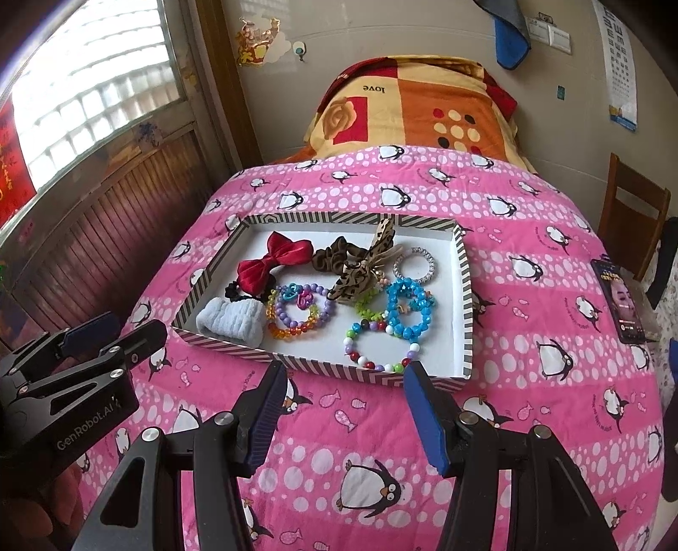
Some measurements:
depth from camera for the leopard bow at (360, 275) 29.7 cm
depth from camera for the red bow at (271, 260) 33.6 cm
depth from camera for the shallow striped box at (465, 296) 25.4 cm
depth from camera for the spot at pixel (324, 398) 22.5 cm
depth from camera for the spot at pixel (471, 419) 6.4 cm
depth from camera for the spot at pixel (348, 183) 47.7 cm
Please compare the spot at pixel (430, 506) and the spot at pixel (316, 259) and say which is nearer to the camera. the spot at pixel (430, 506)
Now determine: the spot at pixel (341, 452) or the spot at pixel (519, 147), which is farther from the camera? the spot at pixel (519, 147)
